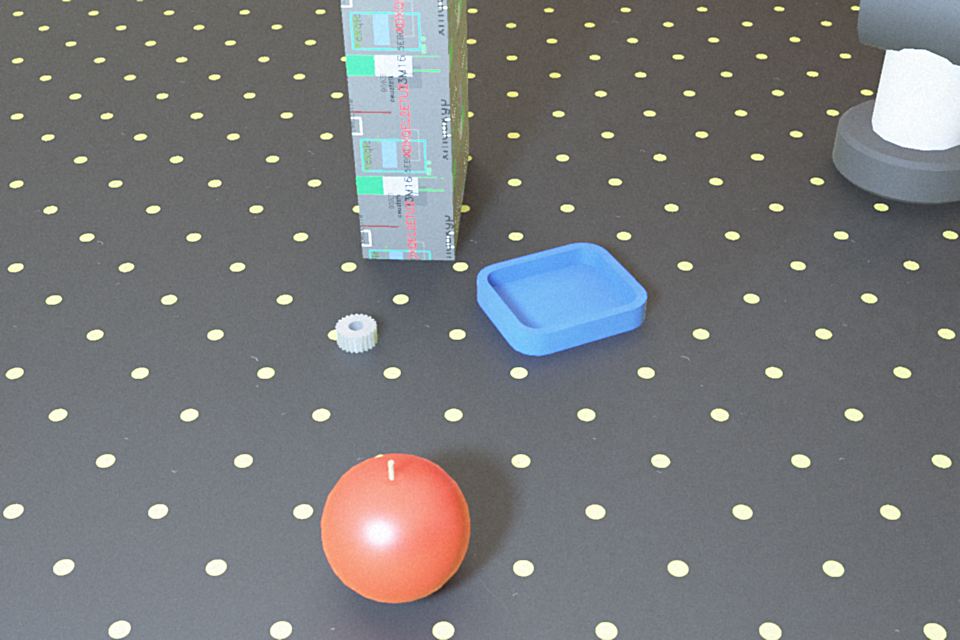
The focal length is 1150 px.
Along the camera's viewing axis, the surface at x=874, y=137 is 0.88 m out.
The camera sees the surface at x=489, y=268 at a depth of 0.78 m.
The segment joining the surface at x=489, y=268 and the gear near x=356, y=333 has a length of 0.11 m.
